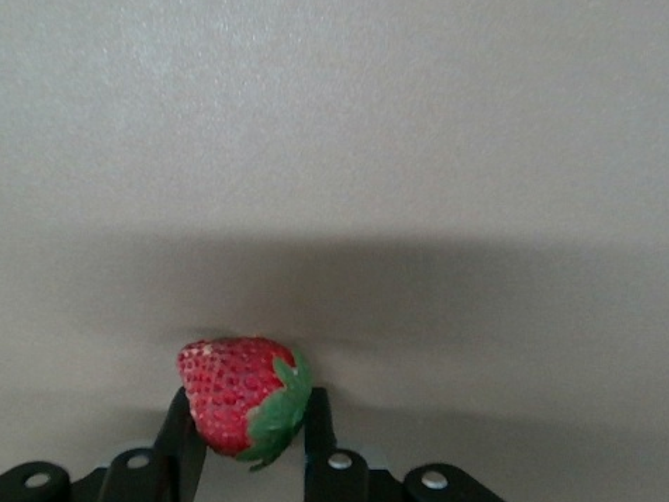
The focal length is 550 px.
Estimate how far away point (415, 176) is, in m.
0.151
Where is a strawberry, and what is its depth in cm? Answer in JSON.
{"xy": [241, 395], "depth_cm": 13.7}
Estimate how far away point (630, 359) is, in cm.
15.4
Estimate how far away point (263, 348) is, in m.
0.147
